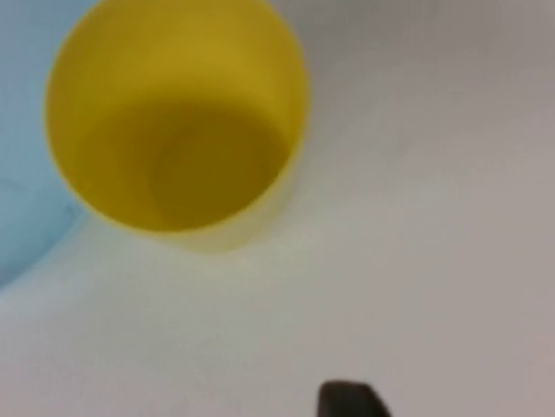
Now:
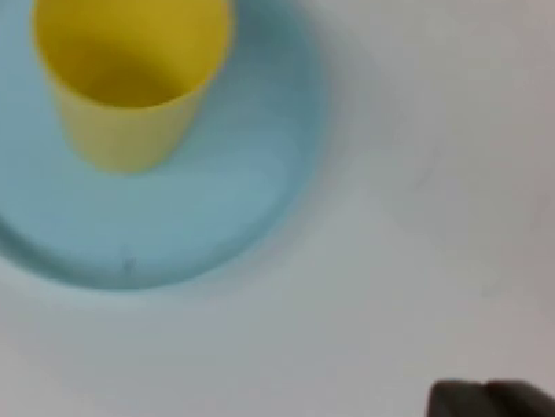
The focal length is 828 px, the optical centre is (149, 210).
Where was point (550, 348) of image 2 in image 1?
[497, 227]
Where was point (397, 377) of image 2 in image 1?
[324, 323]
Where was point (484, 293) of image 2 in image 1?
[399, 189]
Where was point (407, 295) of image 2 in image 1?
[309, 223]
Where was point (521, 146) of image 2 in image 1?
out of view
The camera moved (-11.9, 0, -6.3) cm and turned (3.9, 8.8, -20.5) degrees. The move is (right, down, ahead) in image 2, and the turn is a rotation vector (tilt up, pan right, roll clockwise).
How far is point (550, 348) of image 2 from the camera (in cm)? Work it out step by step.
Same point in image 1: (497, 227)
Lens distortion: small
With the camera's turn undone = (497, 227) rotated by (-3.9, -8.8, 20.5) degrees = (324, 375)
Parallax in x = 324 - 550 = -226 px
Pixels from centre = 324 - 149 = 175 px
Depth = (focal length × move right - pixels from centre × move ahead) / parallax = (828 × (-11.9) - 175 × (-6.3)) / (-226) = (-9853.2 - (-1102.5)) / (-226) = -8750.7 / (-226) = 38.7 cm
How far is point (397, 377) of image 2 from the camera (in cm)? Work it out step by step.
Same point in image 1: (324, 323)
Lens distortion: small
With the camera's turn undone = (324, 323) rotated by (-3.9, -8.8, 20.5) degrees = (138, 409)
Parallax in x = 138 - 397 = -259 px
Pixels from centre = 138 - 149 = -11 px
Depth = (focal length × move right - pixels from centre × move ahead) / parallax = (828 × (-11.9) - (-11) × (-6.3)) / (-259) = (-9853.2 - 69.3) / (-259) = -9922.5 / (-259) = 38.3 cm
